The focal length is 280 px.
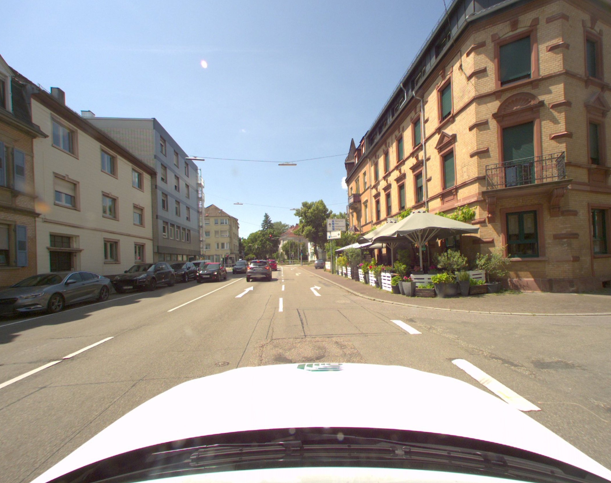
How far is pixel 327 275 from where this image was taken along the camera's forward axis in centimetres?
2567

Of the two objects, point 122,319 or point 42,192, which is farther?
point 42,192

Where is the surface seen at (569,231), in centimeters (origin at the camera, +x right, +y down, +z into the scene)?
(975, -34, 997)

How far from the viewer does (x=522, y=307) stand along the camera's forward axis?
26.2 feet

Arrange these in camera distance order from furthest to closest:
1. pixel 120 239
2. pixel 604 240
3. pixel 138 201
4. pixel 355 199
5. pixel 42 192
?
1. pixel 355 199
2. pixel 138 201
3. pixel 120 239
4. pixel 42 192
5. pixel 604 240

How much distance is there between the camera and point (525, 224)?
11273mm

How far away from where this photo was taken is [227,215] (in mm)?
72051

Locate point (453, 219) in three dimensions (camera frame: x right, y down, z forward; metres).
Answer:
(6.38, -0.90, 11.81)

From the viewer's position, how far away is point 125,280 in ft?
52.7

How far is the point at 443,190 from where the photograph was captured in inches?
565

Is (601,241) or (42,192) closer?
(601,241)

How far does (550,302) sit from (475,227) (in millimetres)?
3700

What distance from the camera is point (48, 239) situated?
1456cm

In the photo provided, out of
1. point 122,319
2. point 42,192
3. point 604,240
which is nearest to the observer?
point 122,319

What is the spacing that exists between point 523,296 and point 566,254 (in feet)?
8.18

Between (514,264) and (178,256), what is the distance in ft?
103

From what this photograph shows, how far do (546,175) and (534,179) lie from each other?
1.23 m

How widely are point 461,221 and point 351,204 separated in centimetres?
1942

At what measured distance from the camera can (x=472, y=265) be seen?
1099 cm

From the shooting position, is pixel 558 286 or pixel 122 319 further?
pixel 558 286

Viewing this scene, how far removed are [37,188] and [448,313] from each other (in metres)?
18.8

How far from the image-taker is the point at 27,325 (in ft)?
25.0

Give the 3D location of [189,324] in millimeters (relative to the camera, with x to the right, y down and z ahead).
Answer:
(-2852, 2022, 6917)
